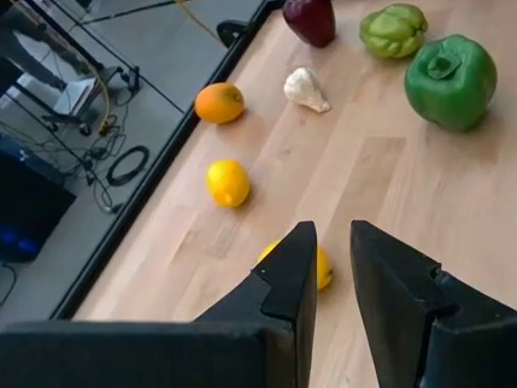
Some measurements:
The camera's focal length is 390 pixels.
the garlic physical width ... 1.6 inches
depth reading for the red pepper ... 21.6 inches
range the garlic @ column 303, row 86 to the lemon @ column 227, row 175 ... 6.0 inches
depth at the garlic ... 19.7 inches
